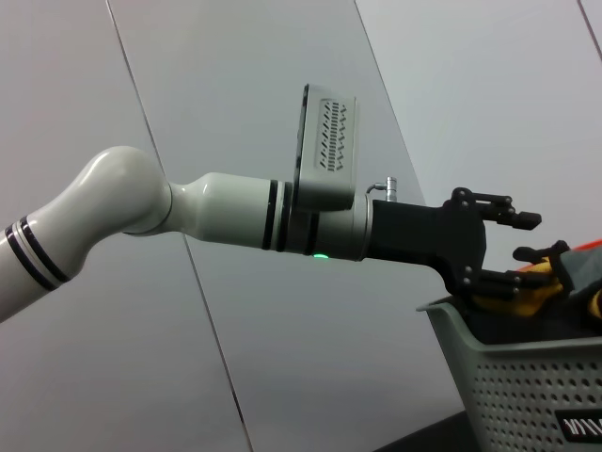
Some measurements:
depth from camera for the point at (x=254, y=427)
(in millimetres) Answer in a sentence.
In camera coordinates, the point at (x=254, y=427) has a depth of 720 mm.
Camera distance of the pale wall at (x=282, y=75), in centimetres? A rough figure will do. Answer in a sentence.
The depth of the pale wall at (x=282, y=75) is 83 cm.
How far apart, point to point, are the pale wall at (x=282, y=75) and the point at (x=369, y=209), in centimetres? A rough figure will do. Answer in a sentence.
A string stretched from the pale wall at (x=282, y=75) to the point at (x=369, y=209) would measure 46 cm.
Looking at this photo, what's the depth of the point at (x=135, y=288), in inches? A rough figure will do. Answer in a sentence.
The point at (x=135, y=288) has a depth from the camera of 28 in.
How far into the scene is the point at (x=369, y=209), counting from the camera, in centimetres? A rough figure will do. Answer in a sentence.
Measured from the camera, the point at (x=369, y=209) is 43 cm away.
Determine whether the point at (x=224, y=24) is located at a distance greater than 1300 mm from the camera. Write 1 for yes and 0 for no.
0
